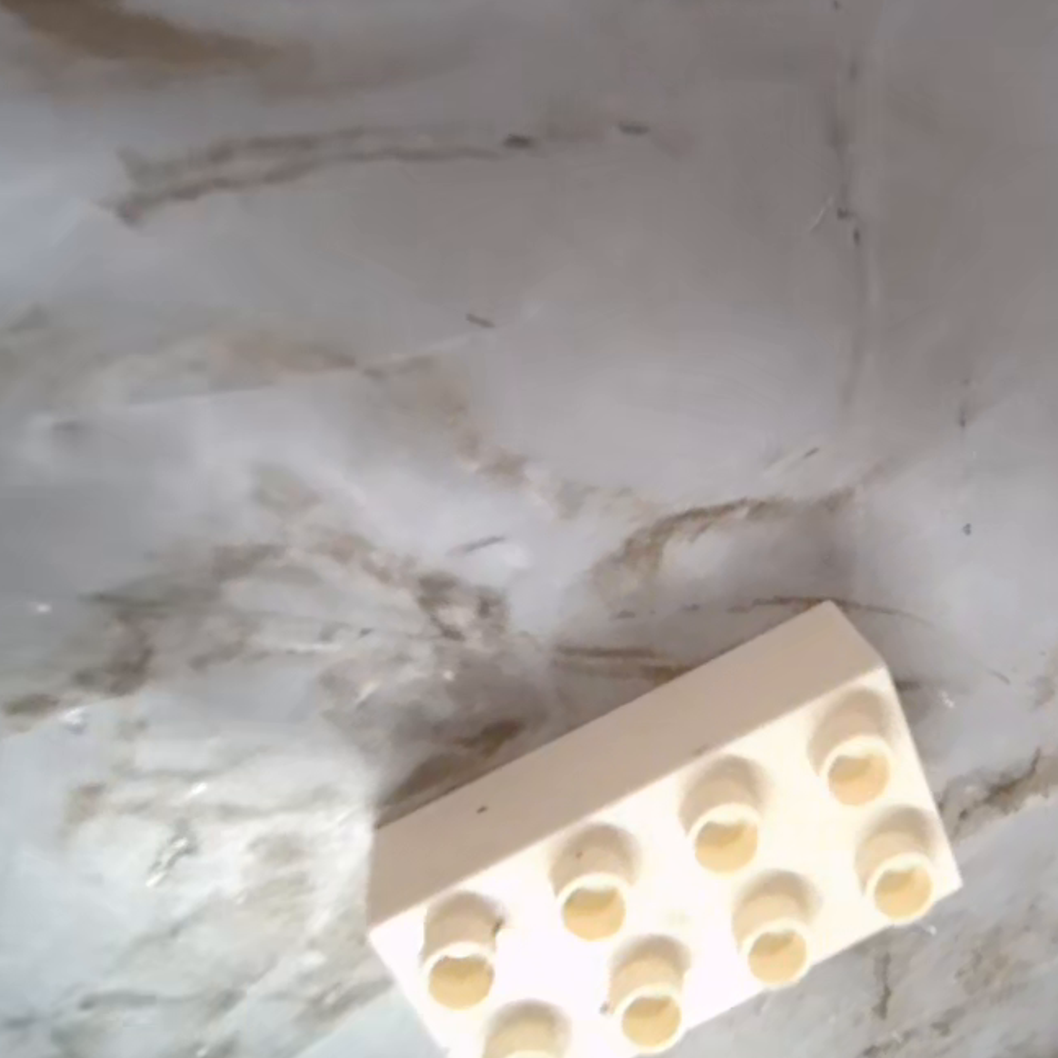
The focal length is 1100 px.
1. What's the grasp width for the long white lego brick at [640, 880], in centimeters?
About 3.6 cm.
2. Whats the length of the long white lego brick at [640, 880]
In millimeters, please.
About 60 mm.
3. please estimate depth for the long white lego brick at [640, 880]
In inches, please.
About 4.9 in.
